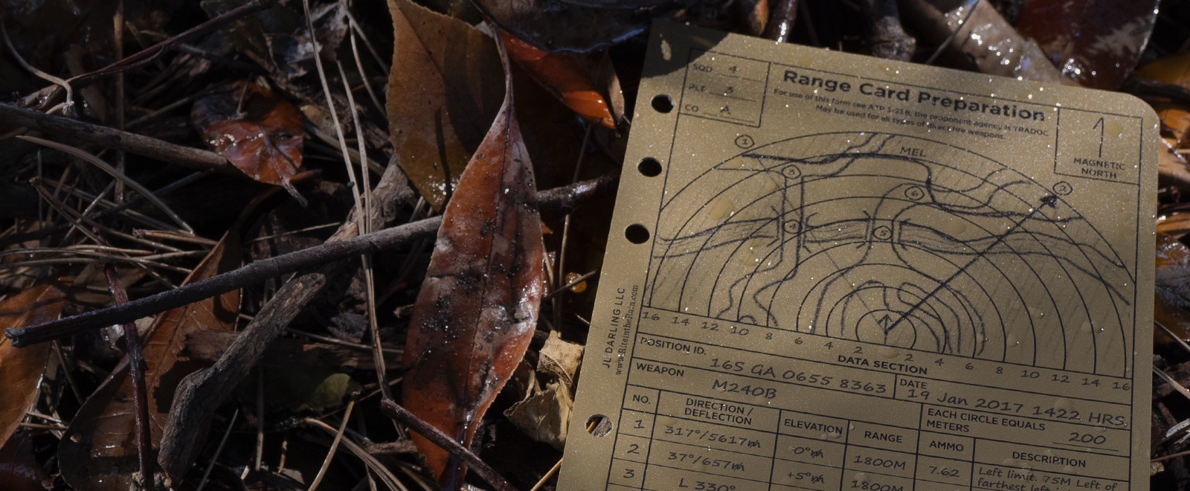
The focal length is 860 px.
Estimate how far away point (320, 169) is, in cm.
21.1
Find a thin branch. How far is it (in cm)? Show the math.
Location: (271, 272)
Endpoints: (10, 338), (614, 181)
Apparent size = √((614 − 10)² + (338 − 181)²) = 624 px
Physical size ≈ 13.0 cm
Depth = focal length × physical size / apparent size = 860 × 13.0 / 624 = 17.9 cm
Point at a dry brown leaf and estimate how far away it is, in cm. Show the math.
Location: (564, 77)
Endpoints: (501, 33), (614, 118)
Apparent size = √((614 − 501)² + (118 − 33)²) = 141 px
Physical size ≈ 3.3 cm
Depth = focal length × physical size / apparent size = 860 × 3.3 / 141 = 20.1 cm
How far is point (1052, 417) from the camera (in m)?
0.186
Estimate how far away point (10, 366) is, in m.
0.185
